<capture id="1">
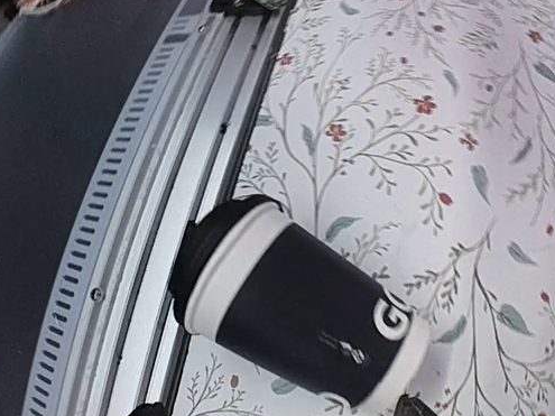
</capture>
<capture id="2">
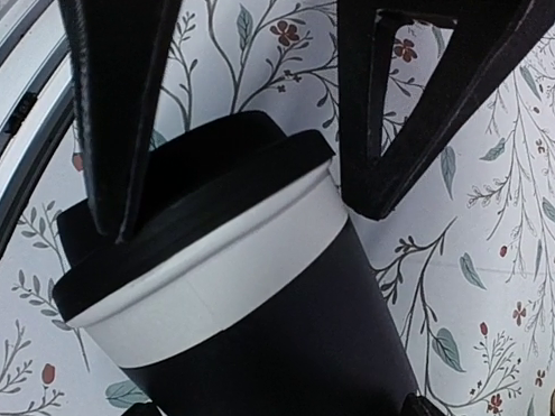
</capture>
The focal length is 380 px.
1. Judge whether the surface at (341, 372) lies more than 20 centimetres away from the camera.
no
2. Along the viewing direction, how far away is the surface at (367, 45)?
10.2 centimetres
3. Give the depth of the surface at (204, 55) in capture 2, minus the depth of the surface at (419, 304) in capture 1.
-5.8 centimetres
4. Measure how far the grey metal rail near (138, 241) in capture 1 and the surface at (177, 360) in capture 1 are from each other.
9.7 centimetres
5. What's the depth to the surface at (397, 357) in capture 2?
9.6 centimetres
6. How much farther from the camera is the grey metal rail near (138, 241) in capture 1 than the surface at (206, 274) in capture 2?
21.4 centimetres
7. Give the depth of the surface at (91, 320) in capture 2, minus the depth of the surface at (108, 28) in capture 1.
-33.6 centimetres
